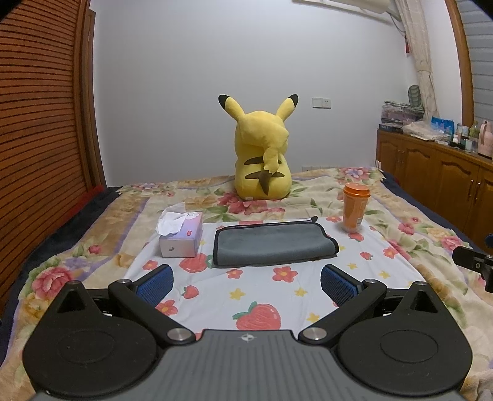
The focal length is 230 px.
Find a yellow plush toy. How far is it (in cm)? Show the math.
Pixel: (262, 166)
Endpoints: (258, 110), (258, 200)
Size in the image = 200 - 110 = 90 px
True size ~ 36.4 cm
Depth = focal length * true size / size in the image = 230 * 36.4 / 90 = 93.0 cm
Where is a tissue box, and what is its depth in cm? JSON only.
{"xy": [182, 236], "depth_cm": 53.3}
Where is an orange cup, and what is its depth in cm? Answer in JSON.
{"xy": [354, 211], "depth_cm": 60.6}
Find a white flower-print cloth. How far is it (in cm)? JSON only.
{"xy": [264, 296], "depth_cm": 42.5}
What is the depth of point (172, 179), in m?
1.902
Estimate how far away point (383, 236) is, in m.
0.636
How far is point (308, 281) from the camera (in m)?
0.457
